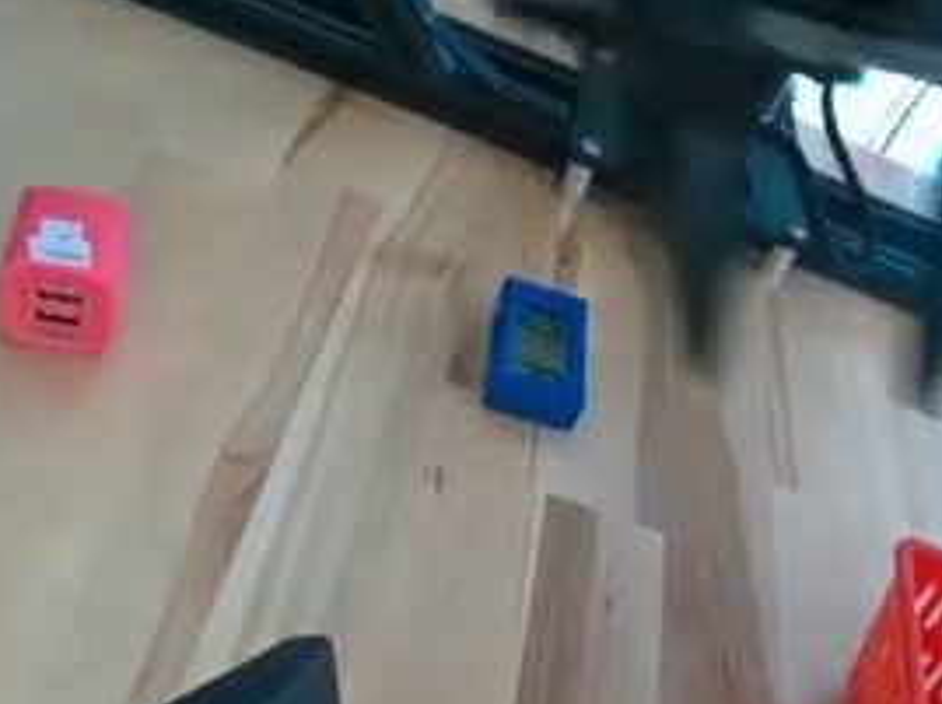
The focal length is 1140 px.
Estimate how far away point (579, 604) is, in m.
0.365
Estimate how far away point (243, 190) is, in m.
0.446
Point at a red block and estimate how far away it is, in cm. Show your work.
Location: (61, 288)
Opposite edges: (52, 349), (74, 190)
Span in pixels = √((74 − 52)² + (349 − 190)²) = 161 px
Real span ≈ 5.0 cm
Distance from the camera = focal length × real span / span in pixels = 1140 × 5.0 / 161 = 35.4 cm
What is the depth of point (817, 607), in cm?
40.9
